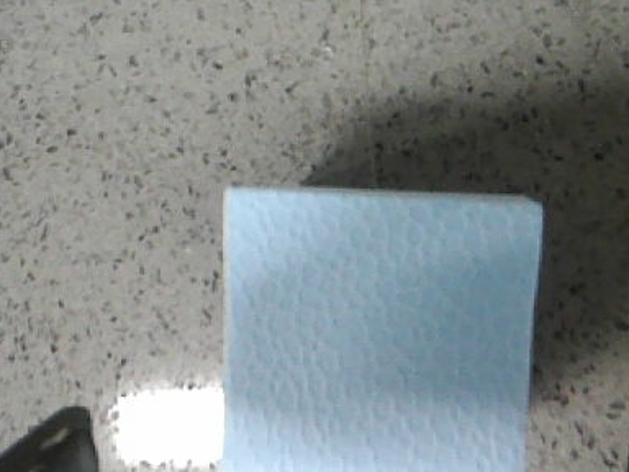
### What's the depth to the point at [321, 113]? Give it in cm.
About 21.1 cm.

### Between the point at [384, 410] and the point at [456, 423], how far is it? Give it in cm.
About 1.4 cm.

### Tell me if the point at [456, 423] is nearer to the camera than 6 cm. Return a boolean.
False

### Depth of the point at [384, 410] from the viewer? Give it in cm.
About 15.0 cm.

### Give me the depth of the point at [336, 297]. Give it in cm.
About 15.1 cm.

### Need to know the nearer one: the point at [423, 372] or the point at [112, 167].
The point at [423, 372].

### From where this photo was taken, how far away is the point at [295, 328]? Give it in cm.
About 15.3 cm.

